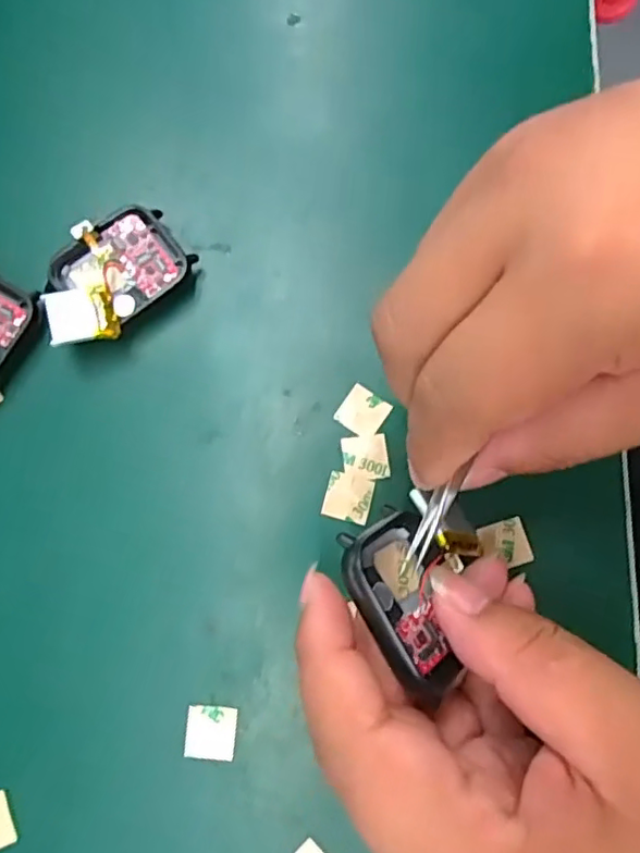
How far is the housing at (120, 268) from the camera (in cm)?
23.0
